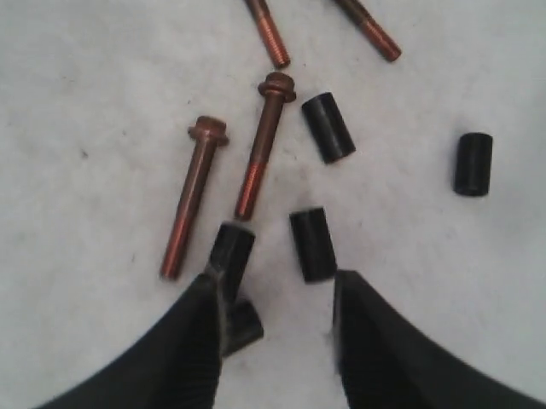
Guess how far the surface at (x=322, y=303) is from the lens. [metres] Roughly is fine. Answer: Depth: 0.21 m.
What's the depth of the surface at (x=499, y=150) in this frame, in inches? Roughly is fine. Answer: Looks like 10 in.
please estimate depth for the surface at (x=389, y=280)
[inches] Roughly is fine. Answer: I'd estimate 9 in.
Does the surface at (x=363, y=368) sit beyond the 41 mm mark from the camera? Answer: Yep
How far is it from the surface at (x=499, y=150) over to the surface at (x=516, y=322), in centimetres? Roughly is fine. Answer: My estimate is 10 cm.
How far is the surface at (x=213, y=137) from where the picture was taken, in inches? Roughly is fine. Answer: Close to 7 in.
